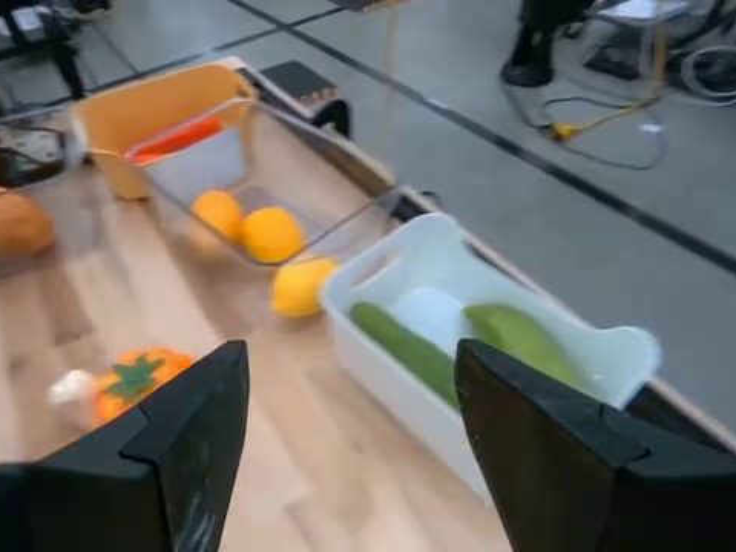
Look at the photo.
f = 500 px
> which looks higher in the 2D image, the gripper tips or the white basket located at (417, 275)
the white basket located at (417, 275)
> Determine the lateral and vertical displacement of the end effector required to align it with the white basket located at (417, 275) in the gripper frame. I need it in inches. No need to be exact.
right by 4 in / down by 4 in
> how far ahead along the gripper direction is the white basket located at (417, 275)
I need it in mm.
about 330 mm
